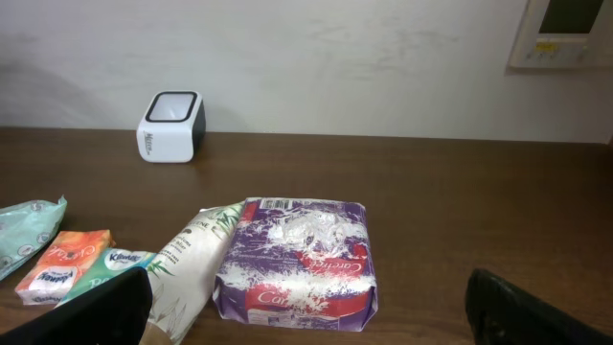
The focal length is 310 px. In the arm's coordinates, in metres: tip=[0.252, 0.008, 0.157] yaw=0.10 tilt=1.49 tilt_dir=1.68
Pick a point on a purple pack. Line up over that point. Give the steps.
Purple pack: at (297, 283)
Where the gripper would land: below the image
Gap right in the image ≈ -0.005 m
Gap up in the image ≈ 0.101 m
Image right, in the arm's axes = (cos(yaw), sin(yaw)) = (cos(0.10), sin(0.10)) = (0.995, 0.100)
Image up, in the arm's axes = (-sin(yaw), cos(yaw)) = (-0.100, 0.995)
Move = gap right * image right + gap up * image up = -0.005 * (0.995, 0.100) + 0.101 * (-0.100, 0.995) = (-0.015, 0.100) m
New position = tip + move = (0.252, 0.008) + (-0.015, 0.100) = (0.237, 0.108) m
Distance to move = sqrt((-0.015)^2 + 0.100^2) = 0.101 m
Already lined up (within 0.02 m)? 0.101 >= 0.02, so no
